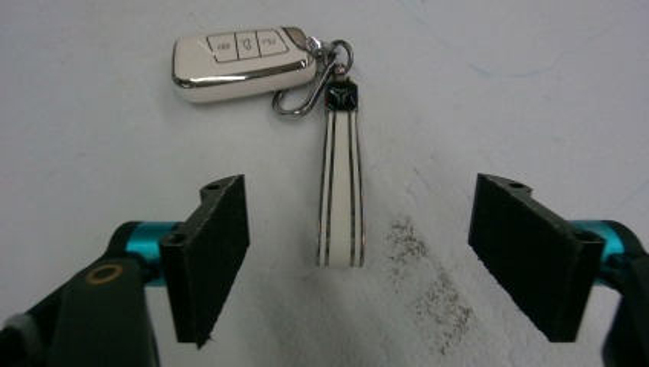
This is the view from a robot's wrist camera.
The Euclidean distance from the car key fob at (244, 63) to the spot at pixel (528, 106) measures 5.6 inches.
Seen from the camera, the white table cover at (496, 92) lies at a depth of 6.8 inches.
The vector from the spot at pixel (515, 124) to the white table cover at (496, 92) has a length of 0.8 inches.
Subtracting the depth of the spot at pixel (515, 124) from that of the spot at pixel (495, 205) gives -2.9 inches.
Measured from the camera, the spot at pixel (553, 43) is 7.3 inches away.
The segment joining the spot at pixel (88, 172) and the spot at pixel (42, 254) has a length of 1.5 inches.
